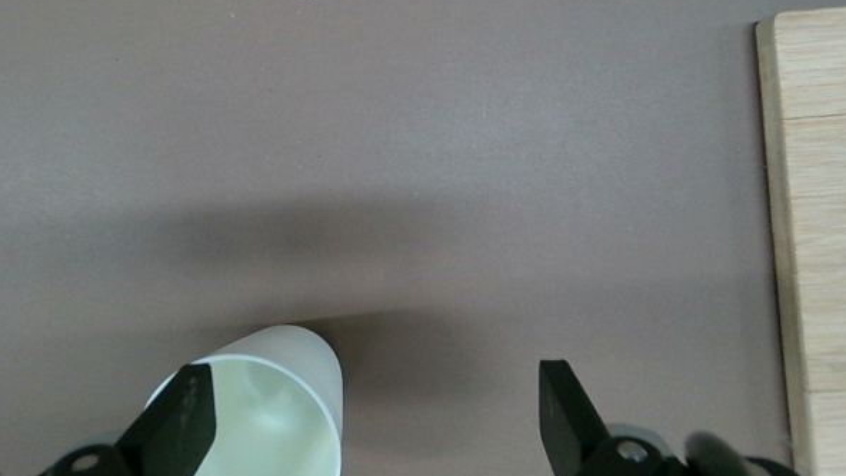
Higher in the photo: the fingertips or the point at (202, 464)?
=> In the photo, the fingertips appear higher than the point at (202, 464).
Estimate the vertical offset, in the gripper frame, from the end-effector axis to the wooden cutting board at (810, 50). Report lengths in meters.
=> Go 0.104 m up.
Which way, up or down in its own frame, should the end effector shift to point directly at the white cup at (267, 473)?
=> It's down in the gripper's frame.
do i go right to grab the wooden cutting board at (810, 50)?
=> Yes
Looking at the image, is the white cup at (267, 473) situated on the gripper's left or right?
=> From what I can see, left.
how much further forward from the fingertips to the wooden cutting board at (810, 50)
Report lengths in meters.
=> 0.112 m ahead.
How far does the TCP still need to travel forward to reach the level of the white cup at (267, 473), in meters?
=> Roughly 0.062 m ahead of the tips.
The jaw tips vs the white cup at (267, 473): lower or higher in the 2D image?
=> In the 2D image, the jaw tips appear higher than the white cup at (267, 473).
